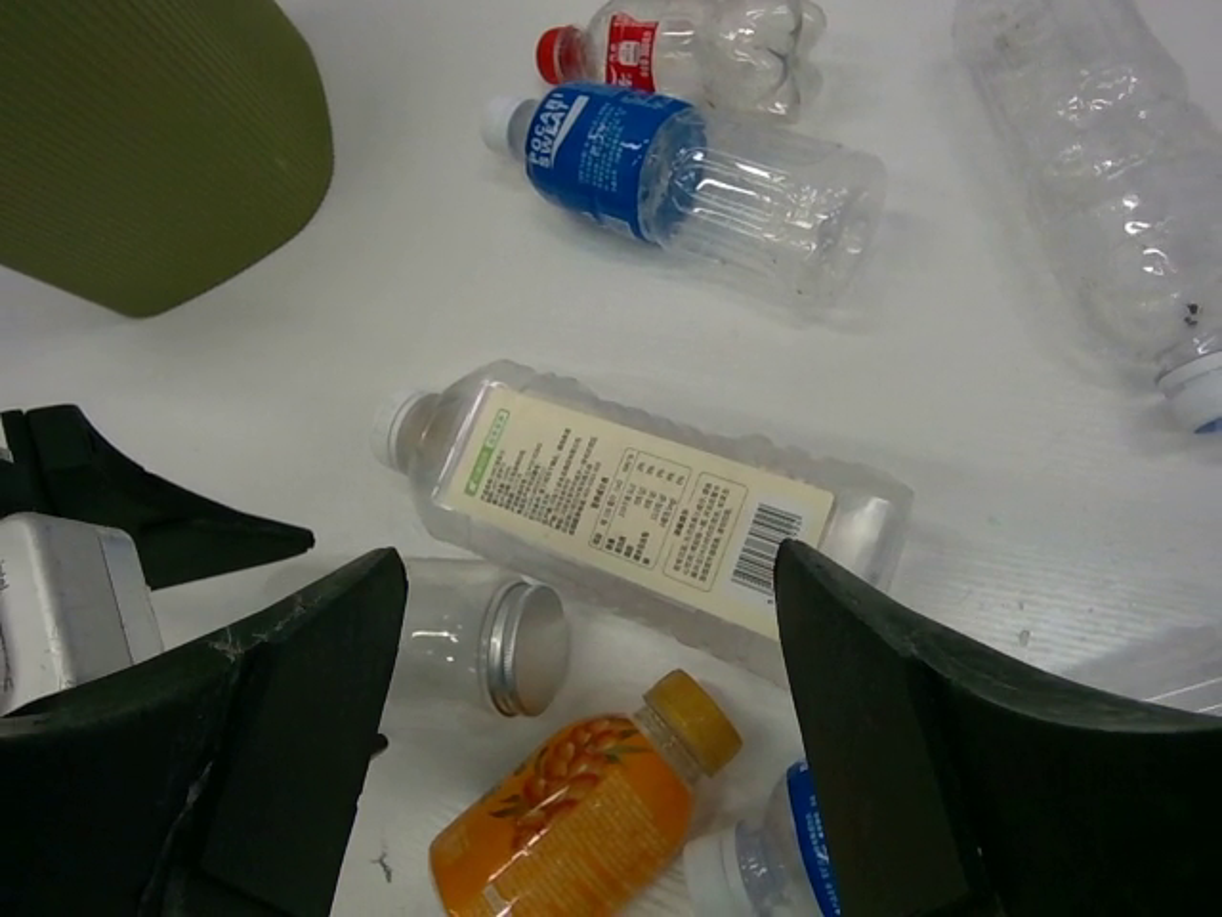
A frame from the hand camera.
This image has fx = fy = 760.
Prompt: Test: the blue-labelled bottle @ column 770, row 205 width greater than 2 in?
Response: yep

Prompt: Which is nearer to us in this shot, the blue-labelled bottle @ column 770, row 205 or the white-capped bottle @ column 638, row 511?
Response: Between the blue-labelled bottle @ column 770, row 205 and the white-capped bottle @ column 638, row 511, the one closer to the camera is the white-capped bottle.

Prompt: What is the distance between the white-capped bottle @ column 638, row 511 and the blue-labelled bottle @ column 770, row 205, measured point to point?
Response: Straight-line distance, the white-capped bottle @ column 638, row 511 to the blue-labelled bottle @ column 770, row 205: 14.5 cm.

